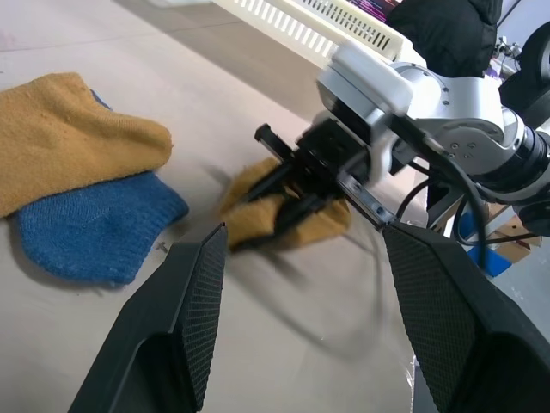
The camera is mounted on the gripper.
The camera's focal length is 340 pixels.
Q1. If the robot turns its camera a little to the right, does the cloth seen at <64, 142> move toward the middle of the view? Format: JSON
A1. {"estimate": "no"}

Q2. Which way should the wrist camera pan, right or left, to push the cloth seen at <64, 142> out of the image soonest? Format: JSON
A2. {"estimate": "right"}

